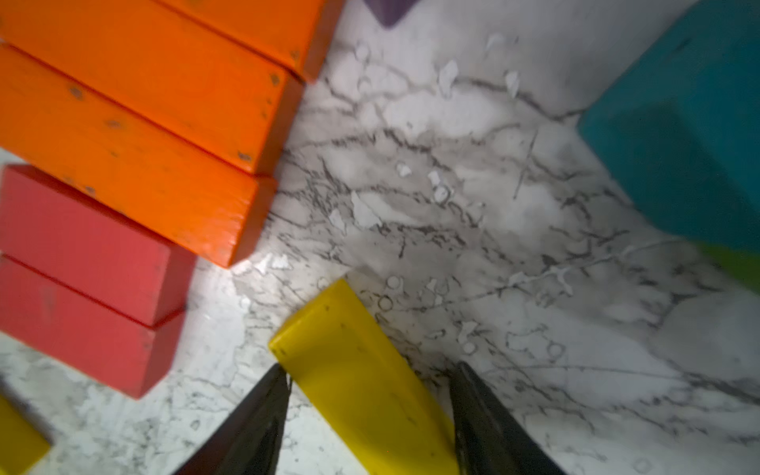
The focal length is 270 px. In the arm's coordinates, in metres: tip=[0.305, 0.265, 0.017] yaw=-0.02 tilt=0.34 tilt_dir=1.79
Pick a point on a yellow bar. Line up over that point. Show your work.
Yellow bar: at (361, 378)
Spot straight below the gripper: (373, 383)
Gap right in the image: about -0.003 m
Gap up in the image: about 0.008 m
Image right, in the arm's axes = (cos(yaw), sin(yaw)) = (cos(-0.02), sin(-0.02)) = (1.000, -0.020)
Image up, in the arm's axes = (-sin(yaw), cos(yaw)) = (0.020, 1.000)
Move = gap right * image right + gap up * image up = -0.003 * (1.000, -0.020) + 0.008 * (0.020, 1.000) = (-0.003, 0.008) m
New position = tip + move = (0.305, 0.265) + (-0.003, 0.008) = (0.302, 0.273) m
Distance to move = sqrt((-0.003)^2 + 0.008^2) = 0.009 m
Lined up to begin with (within 0.02 m)? 0.009 < 0.02, so yes
